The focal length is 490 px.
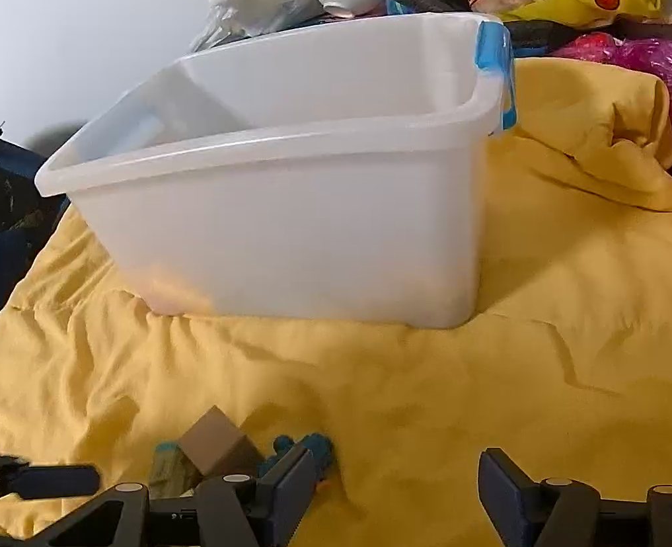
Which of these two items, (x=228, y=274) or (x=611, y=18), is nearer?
(x=228, y=274)

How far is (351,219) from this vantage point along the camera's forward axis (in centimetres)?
23.8

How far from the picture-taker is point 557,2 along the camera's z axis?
0.39 meters

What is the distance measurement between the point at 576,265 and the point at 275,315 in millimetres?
199

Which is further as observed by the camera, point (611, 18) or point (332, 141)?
point (611, 18)

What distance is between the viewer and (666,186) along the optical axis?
0.920 feet

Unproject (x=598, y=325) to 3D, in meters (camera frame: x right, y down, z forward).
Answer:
(0.150, 0.027, 0.253)

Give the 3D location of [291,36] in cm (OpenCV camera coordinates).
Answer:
(-3.8, -18.0, 34.4)

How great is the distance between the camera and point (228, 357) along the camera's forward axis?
0.984 ft

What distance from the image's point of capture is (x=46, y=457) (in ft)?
0.92

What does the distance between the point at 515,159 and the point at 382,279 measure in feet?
0.64

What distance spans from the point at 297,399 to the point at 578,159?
0.839ft

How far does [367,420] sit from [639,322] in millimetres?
168

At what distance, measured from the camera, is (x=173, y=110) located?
38.6 cm

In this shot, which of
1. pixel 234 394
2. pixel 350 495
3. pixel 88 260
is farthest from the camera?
pixel 88 260

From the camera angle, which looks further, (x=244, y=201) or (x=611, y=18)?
(x=611, y=18)

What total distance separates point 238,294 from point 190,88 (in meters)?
0.20

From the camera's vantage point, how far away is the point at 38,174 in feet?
0.89

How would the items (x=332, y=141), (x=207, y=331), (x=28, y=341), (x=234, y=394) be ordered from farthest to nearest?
(x=28, y=341) > (x=207, y=331) > (x=234, y=394) > (x=332, y=141)

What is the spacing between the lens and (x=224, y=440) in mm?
232

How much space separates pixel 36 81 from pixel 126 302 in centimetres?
87.5

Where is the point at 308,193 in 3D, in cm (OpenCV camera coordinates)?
(-1.3, -3.8, 23.1)

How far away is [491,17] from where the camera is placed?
0.28 m
